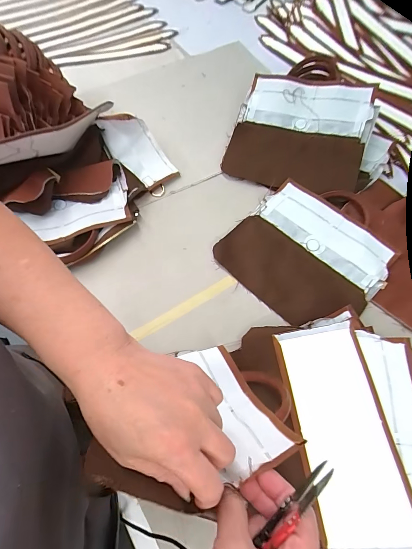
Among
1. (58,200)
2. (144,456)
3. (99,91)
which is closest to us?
(144,456)

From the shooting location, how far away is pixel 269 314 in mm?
466

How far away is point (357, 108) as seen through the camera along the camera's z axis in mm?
533

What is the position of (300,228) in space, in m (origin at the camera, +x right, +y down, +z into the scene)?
(0.167, -0.083, 0.514)

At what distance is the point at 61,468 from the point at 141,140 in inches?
21.53

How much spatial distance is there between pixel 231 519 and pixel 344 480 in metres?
0.230

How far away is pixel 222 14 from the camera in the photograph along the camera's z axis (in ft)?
2.655

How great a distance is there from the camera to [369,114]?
0.530 metres

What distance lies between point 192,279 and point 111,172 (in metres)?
0.240

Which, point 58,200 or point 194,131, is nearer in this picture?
point 58,200

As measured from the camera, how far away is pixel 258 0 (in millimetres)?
816

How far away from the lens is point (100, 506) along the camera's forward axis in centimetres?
30.2

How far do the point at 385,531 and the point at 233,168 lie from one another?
0.576m

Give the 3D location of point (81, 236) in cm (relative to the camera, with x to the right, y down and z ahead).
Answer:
(-21.1, -6.4, 48.8)

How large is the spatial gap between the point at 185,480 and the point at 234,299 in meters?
0.305

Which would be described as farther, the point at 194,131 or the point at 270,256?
the point at 194,131

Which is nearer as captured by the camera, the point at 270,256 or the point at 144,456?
the point at 144,456

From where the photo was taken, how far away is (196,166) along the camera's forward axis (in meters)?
0.608

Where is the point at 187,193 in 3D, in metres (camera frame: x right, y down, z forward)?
(-0.036, -0.157, 0.562)

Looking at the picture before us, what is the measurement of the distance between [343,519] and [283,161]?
549 mm

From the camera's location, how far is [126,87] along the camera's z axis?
2.235 ft

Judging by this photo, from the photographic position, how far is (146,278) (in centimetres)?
49.1

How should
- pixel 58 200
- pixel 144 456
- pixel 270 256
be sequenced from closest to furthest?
pixel 144 456, pixel 270 256, pixel 58 200
